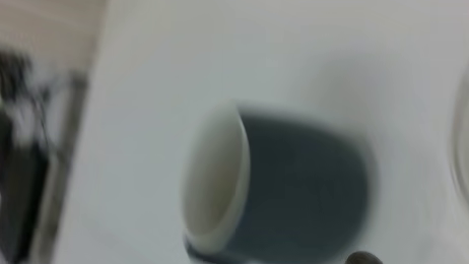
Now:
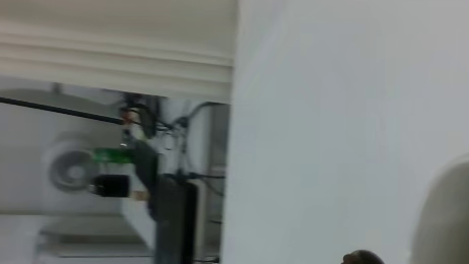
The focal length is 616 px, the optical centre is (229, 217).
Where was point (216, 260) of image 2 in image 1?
[58, 231]
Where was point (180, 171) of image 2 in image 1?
[35, 143]
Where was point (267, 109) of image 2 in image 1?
[121, 88]
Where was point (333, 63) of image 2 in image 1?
[176, 56]
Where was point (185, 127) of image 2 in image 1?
[46, 101]
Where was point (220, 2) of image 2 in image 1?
out of view
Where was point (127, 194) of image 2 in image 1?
out of view
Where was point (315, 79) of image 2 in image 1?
[161, 68]
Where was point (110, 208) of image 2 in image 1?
out of view
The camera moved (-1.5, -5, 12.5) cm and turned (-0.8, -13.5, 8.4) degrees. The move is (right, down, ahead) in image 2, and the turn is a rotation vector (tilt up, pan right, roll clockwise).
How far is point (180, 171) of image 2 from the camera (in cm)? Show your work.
Match in image 1: (35, 143)
Lens distortion: small
Without the rotation = (35, 143) rotated by (0.8, 13.5, -8.4) degrees = (177, 155)
Disparity in y = 155 − 171 = -16 px
Pixels from centre = 155 − 217 = -62 px
Depth = (focal length × move down − pixels from centre × move ahead) ÷ disparity = (616 × (-5) − (-62) × 12.5) ÷ (-16) = (-3080 − (-775)) ÷ (-16) = -2305 ÷ (-16) = 144.1 cm
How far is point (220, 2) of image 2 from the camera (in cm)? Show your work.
Match in image 1: out of view, so can't triangulate
Estimated depth ≈ 79.0 cm
